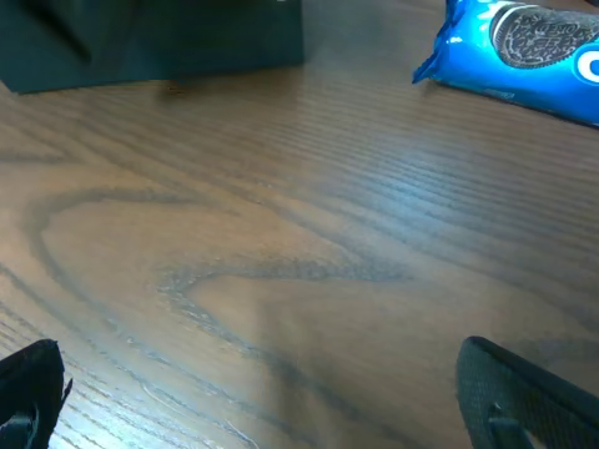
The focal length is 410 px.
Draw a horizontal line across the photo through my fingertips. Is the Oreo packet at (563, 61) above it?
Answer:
Yes.
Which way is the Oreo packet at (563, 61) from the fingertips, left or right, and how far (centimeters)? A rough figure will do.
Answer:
Right 14 cm.
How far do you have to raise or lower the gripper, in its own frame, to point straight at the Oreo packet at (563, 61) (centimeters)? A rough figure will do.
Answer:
Up 6 cm.
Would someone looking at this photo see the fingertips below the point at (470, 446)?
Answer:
No.
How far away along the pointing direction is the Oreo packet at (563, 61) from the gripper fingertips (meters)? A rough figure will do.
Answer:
Approximately 0.13 m.
